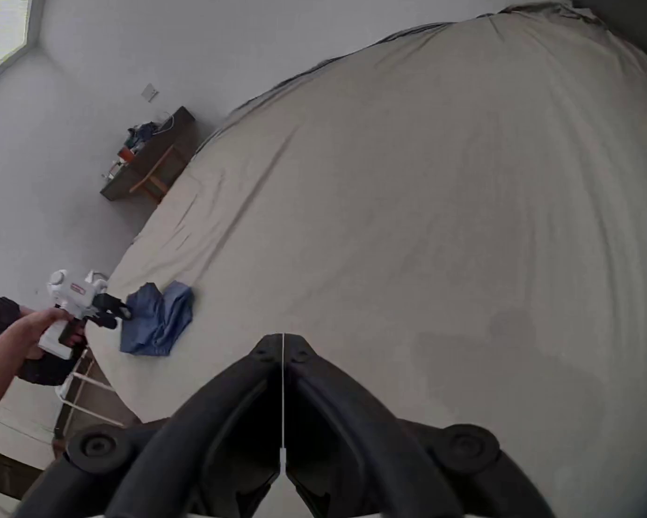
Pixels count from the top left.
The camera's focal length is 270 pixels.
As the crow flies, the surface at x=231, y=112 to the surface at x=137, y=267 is 1138 mm.
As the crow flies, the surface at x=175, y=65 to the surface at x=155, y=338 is 1600 mm.
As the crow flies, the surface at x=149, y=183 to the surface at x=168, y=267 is 1040 mm.
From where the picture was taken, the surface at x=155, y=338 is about 479 mm away.
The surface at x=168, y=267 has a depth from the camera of 675 mm.
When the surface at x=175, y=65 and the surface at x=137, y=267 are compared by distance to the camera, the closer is the surface at x=137, y=267.
